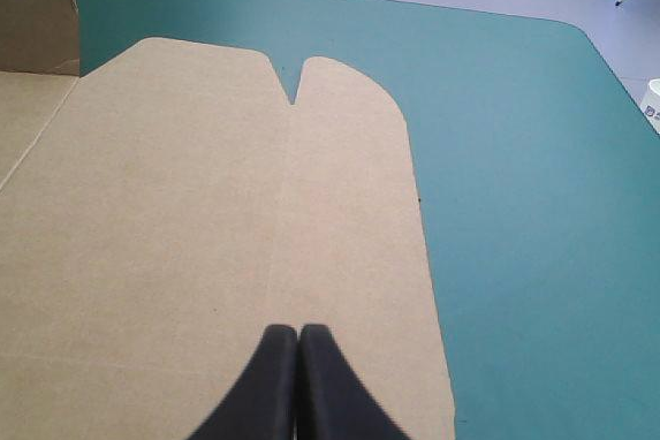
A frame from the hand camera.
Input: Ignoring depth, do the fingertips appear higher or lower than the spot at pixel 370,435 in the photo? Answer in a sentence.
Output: The fingertips are higher in the photo.
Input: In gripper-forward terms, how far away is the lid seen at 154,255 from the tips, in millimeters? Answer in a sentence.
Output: Along the gripper's pointing direction, the lid seen at 154,255 lies ahead of the fingertips by 206 mm.
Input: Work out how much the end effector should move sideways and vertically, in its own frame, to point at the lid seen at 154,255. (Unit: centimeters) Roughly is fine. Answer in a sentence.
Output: The sideways and vertical offset from the gripper's axis to the lid seen at 154,255 is 8 cm left and 7 cm down.
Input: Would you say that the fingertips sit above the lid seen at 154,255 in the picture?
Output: No.
